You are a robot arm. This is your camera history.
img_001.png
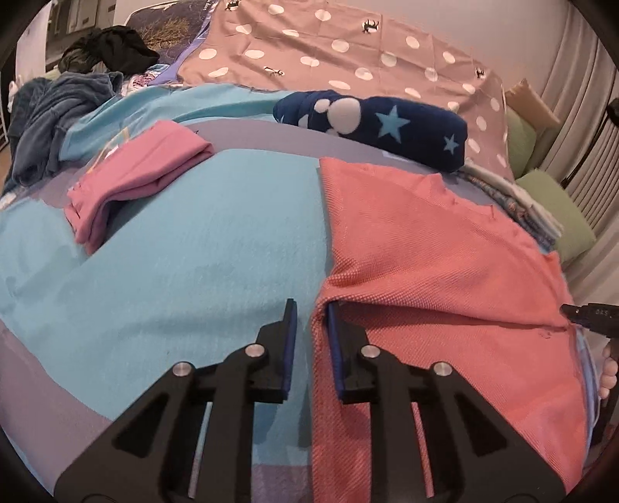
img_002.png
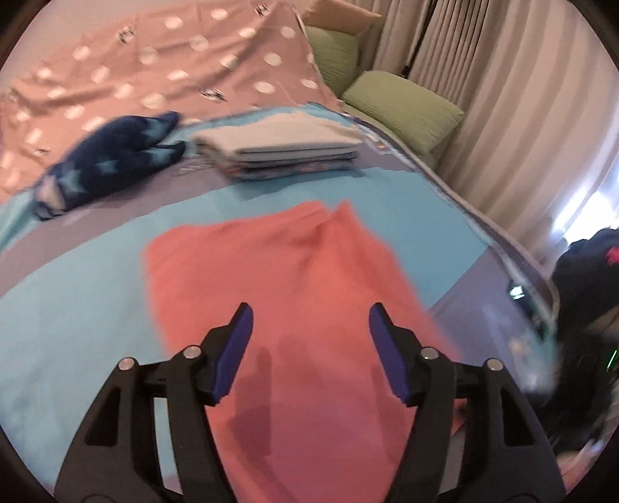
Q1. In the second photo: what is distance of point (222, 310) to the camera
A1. 0.168 m.

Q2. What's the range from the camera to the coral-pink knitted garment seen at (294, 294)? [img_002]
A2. 0.191 m.

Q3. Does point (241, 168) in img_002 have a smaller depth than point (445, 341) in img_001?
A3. Nope.

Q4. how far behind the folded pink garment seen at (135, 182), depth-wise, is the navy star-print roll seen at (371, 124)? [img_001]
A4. 0.146 m.

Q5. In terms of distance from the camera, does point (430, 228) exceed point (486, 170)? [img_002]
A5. Nope.

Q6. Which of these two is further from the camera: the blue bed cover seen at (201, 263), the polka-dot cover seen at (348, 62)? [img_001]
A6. The polka-dot cover.

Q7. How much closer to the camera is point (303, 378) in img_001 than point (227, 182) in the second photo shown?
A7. 0.185 m.

